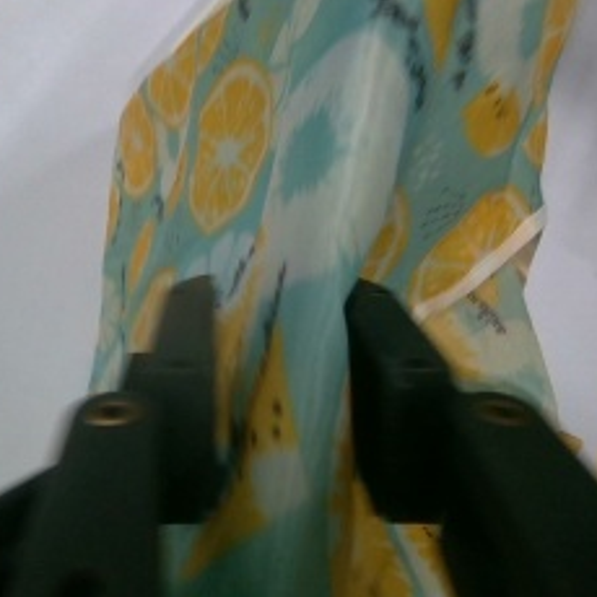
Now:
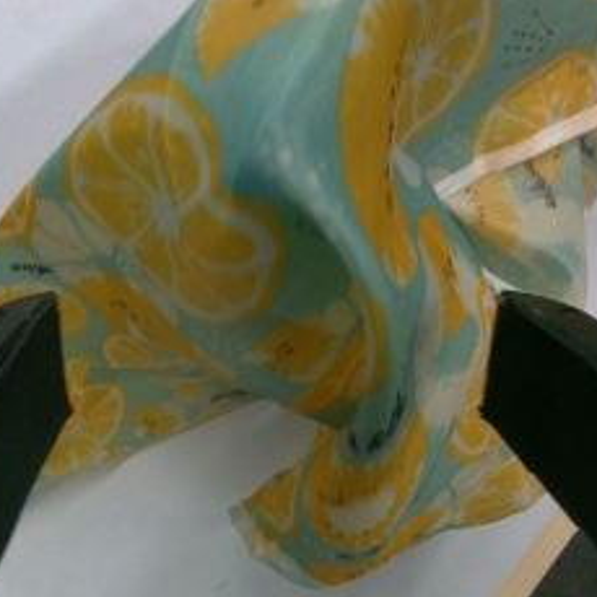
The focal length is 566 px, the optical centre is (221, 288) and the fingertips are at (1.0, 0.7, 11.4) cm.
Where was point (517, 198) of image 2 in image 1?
[466, 330]
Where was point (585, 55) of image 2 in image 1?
[499, 190]
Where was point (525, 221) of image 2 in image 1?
[480, 354]
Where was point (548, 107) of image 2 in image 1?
[476, 245]
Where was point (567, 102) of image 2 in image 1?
[492, 234]
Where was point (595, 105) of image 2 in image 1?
[518, 227]
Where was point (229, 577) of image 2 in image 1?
out of view
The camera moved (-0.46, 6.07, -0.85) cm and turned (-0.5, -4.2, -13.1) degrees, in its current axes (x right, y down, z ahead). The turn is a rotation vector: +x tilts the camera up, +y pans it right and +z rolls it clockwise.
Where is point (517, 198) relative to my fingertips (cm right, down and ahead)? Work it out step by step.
Match in image 1: (466, 330)
Lens distortion: small
Corrected for the turn = (466, 330) rotated by (0.5, 4.2, 13.1) degrees = (500, 388)
Disparity in y = 388 − 198 = 190 px
Pixels from centre = 388 − 288 = 100 px
Depth = (focal length × move down − pixels from centre × move ahead) / disparity = (566 × 6.07 − 100 × (-0.85)) / 190 = (3435.62 − (-85)) / 190 = 3520.62 / 190 = 18.5 cm
Right of the camera = (x − centre x) × depth / focal length = (517 − 221) × 18.5 / 566 = 9.7 cm
Down from the camera = (y − centre y) × depth / focal length = (198 − 288) × 18.5 / 566 = -2.9 cm
Offset = (right, down, depth) − fingertips = (9.7, -2.9, 18.5) − (1.0, 0.7, 11.4) = (8.7, -3.6, 7.1) cm
Between the fingers? no
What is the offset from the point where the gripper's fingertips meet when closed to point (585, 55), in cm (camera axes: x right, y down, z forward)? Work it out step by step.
Match in image 1: (499, 190)
Lens distortion: small
Corrected for the turn = (499, 190) rotated by (0.5, 4.2, 13.1) degrees = (569, 254)
Disparity in y = 254 − 55 = 199 px
Pixels from centre = 254 − 288 = -34 px
Depth = (focal length × move down − pixels from centre × move ahead) / disparity = (566 × 6.07 − (-34) × (-0.85)) / 199 = (3435.62 − 28.9) / 199 = 3406.72 / 199 = 17.1 cm
Right of the camera = (x − centre x) × depth / focal length = (585 − 221) × 17.1 / 566 = 11.0 cm
Down from the camera = (y − centre y) × depth / focal length = (55 − 288) × 17.1 / 566 = -7.0 cm
Offset = (right, down, depth) − fingertips = (11.0, -7.0, 17.1) − (1.0, 0.7, 11.4) = (10.0, -7.7, 5.7) cm
Between the fingers? no
